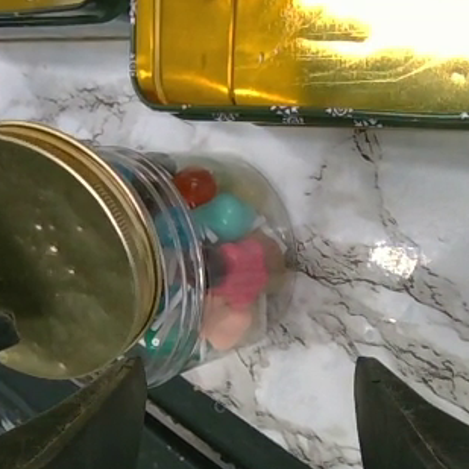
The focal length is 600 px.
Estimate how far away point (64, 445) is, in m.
0.090
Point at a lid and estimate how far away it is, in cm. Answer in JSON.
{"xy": [28, 226], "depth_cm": 17.1}
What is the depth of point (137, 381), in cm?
13.5
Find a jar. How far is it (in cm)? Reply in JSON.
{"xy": [119, 252], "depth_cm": 16.3}
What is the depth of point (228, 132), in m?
0.232
